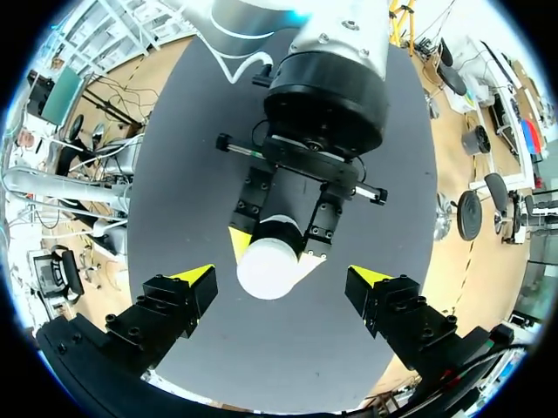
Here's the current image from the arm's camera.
1. Camera-to-point at (316, 198) range? A rough figure will do. Use a full sentence.
From the lens, the point at (316, 198) is about 31 cm away.
2. What distance is the point at (173, 178) from the camera at? A rough figure will do. Use a full sentence.
The range from the camera to the point at (173, 178) is 33 cm.
3. Calculate the distance from the point at (147, 269) to the point at (159, 287). A rough figure will do. Use a full sentence.
The vector from the point at (147, 269) to the point at (159, 287) has a length of 38 cm.
